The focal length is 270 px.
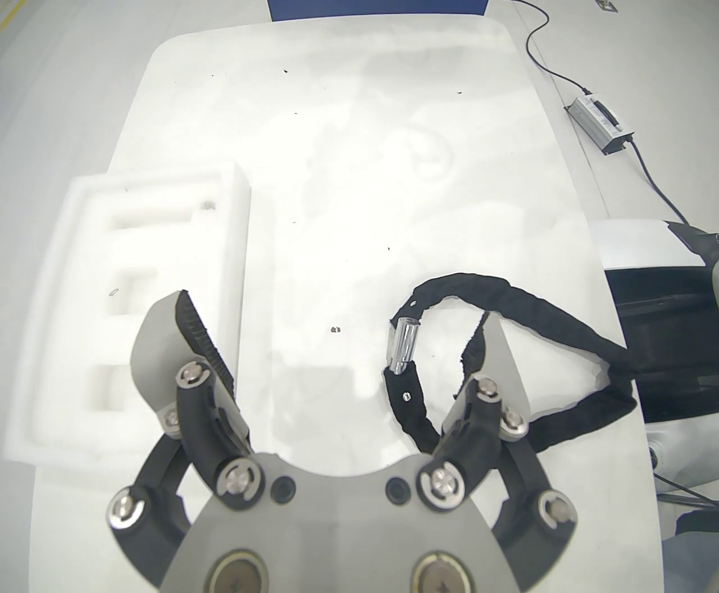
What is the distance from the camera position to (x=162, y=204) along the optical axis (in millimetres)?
289

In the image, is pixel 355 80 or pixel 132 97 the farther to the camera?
pixel 132 97

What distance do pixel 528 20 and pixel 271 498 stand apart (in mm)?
2265

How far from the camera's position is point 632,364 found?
0.22 m

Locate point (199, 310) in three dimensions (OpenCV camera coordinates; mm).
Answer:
(-131, 8, 240)

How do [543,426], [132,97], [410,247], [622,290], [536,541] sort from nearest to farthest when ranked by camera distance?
[536,541], [543,426], [410,247], [622,290], [132,97]

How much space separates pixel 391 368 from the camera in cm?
23.5

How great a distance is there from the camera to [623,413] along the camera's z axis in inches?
8.31

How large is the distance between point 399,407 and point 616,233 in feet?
2.30

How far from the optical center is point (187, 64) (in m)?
0.40

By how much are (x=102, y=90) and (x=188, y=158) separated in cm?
166.7

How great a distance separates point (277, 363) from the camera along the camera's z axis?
0.26m

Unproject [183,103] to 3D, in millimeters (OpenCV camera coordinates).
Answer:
(-234, -289, 372)

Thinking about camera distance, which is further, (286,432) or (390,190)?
(390,190)

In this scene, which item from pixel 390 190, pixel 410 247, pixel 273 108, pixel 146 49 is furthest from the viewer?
pixel 146 49

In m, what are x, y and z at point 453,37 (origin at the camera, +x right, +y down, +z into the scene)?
(0.171, -0.412, 0.391)

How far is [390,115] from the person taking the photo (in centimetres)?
34.8

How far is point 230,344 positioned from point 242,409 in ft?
0.20

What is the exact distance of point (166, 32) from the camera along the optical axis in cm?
136.7

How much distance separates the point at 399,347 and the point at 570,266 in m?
0.21

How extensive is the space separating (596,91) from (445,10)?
131.9 centimetres

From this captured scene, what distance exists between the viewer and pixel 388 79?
36.8 centimetres

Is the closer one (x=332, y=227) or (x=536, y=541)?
(x=536, y=541)
